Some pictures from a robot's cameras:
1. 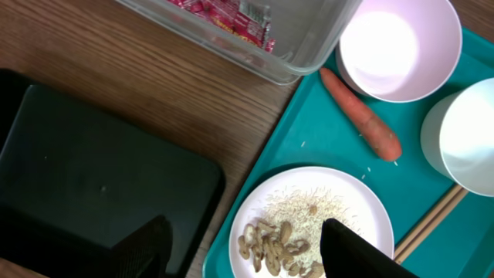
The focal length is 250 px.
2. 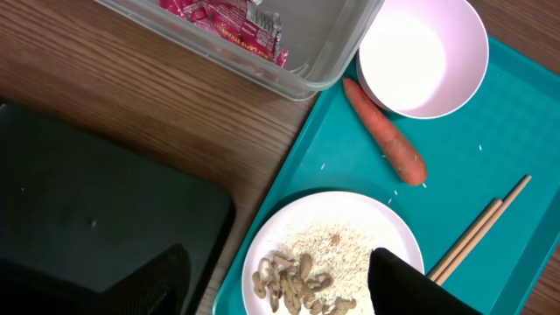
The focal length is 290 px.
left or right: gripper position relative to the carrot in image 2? Left.
